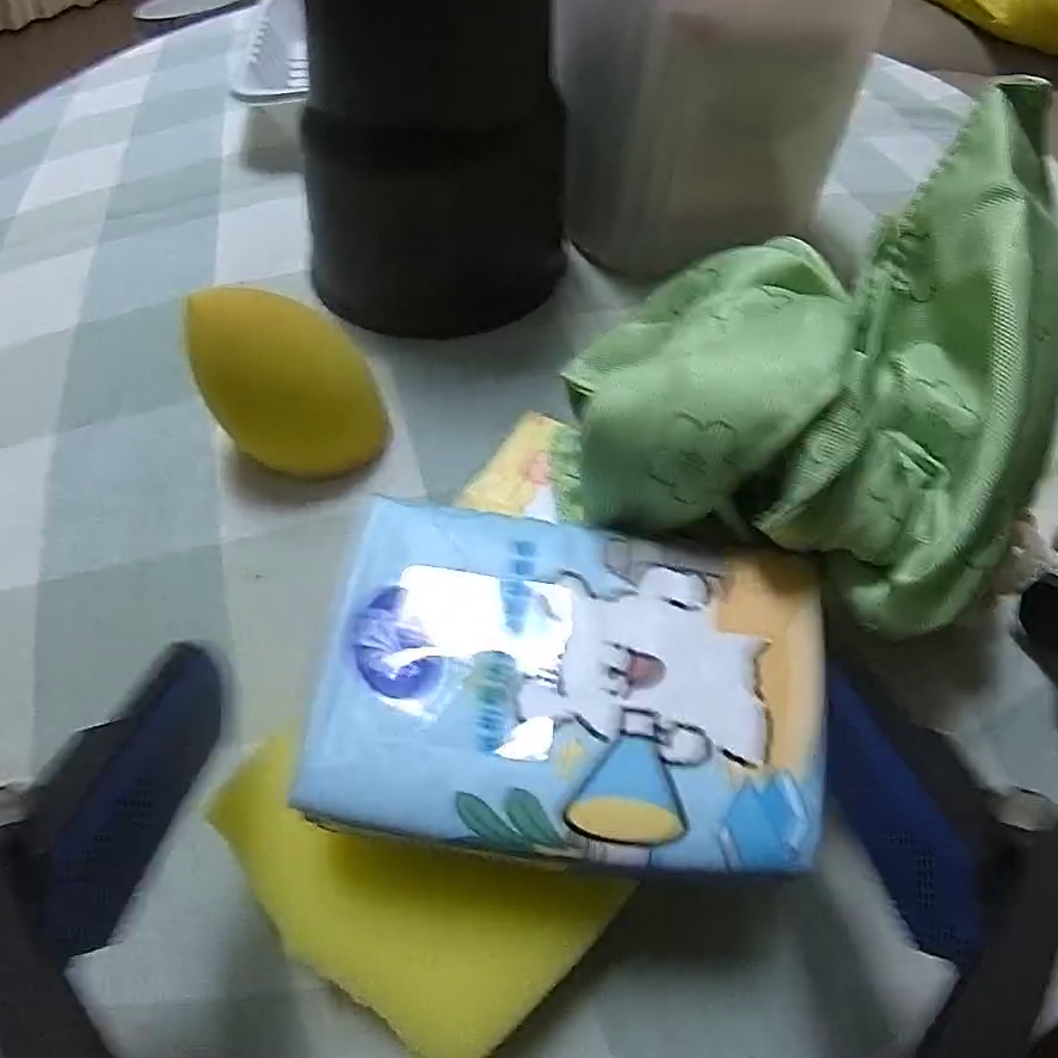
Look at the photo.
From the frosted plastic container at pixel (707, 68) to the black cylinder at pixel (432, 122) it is 76 mm.
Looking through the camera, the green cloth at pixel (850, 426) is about 95 mm away.
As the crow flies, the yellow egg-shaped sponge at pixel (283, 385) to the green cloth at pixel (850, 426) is 120 mm.
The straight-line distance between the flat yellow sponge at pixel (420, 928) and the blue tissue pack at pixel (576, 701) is 46 mm.
